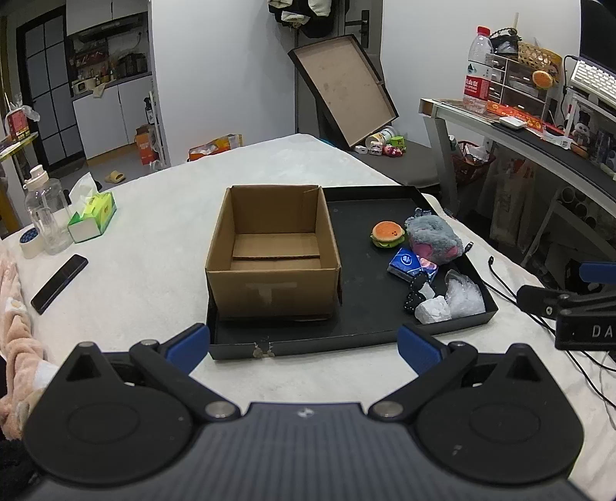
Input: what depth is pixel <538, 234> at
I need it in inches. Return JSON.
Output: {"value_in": 25.3}
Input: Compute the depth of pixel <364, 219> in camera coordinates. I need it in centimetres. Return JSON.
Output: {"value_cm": 55.6}
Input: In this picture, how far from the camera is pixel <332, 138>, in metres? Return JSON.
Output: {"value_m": 0.957}
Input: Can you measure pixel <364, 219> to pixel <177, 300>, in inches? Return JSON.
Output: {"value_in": 14.7}
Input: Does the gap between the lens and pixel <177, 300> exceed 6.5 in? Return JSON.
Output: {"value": true}
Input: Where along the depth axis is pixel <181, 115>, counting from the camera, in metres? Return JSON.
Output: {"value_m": 1.477}
